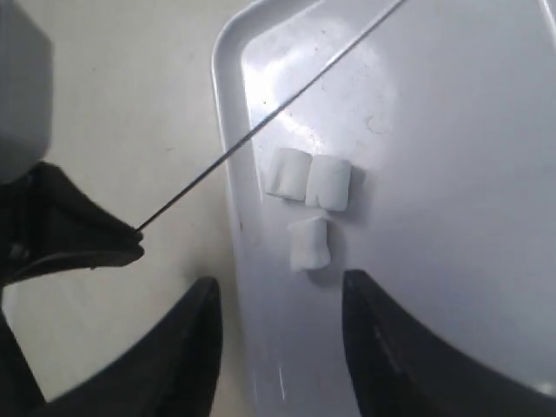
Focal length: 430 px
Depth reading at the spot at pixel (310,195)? 22.3 centimeters
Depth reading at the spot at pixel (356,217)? 21.6 centimeters
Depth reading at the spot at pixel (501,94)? 18.4 centimeters
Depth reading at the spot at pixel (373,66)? 22.0 centimeters
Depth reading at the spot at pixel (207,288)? 10.6 centimeters
